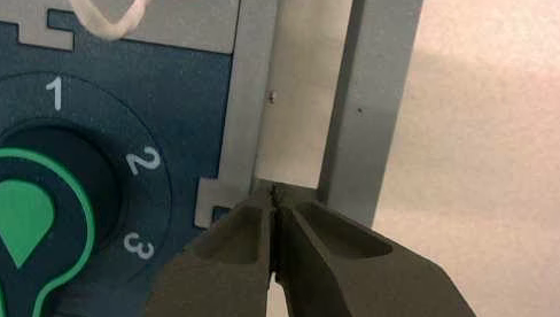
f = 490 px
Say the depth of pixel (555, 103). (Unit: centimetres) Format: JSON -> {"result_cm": 21.6}
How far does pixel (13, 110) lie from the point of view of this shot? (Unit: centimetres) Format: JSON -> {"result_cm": 14.0}
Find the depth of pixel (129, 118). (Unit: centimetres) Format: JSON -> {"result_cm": 13.9}
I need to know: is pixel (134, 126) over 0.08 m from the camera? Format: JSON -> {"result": true}
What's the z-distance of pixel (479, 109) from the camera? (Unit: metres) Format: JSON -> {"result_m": 0.219}
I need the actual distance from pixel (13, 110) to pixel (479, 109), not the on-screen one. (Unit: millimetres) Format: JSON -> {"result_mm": 184}
